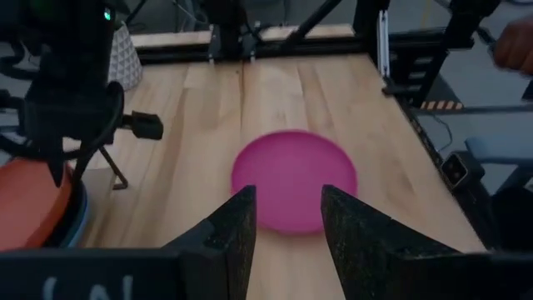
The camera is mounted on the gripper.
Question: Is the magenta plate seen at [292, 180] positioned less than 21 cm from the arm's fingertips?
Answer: no

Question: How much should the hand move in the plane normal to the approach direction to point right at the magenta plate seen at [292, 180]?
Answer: 2.9 cm to the right, then 14.3 cm down

